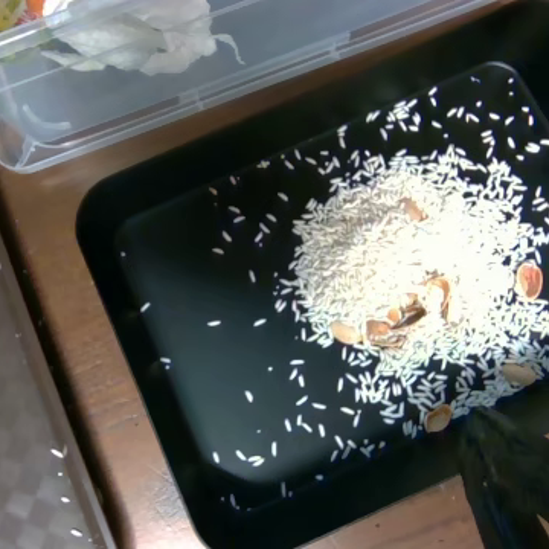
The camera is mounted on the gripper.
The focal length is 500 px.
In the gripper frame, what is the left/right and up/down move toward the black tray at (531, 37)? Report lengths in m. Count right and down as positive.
[+0.172, -0.077]
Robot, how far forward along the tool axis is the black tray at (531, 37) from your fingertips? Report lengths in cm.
21.9
